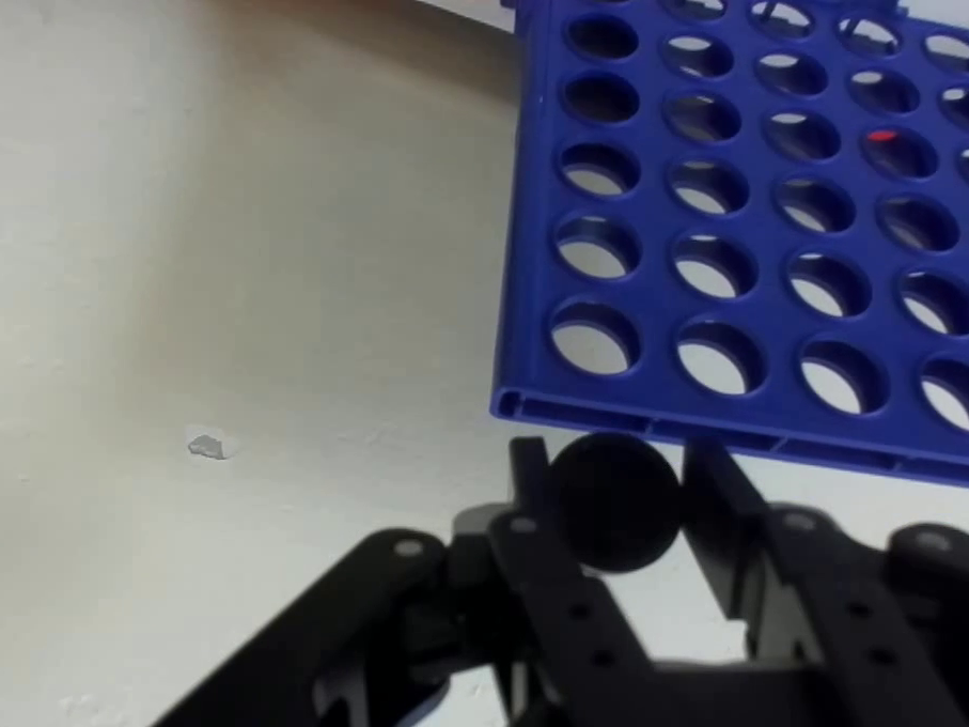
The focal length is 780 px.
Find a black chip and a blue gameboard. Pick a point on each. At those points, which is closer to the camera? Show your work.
Black chip: at (613, 516), depth ≈ 16.9 cm
Blue gameboard: at (871, 249), depth ≈ 23.1 cm
Comparison: 16.9 < 23.1
Answer: black chip
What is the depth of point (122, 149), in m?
0.34
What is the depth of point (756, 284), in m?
0.22
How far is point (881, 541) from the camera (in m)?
0.39
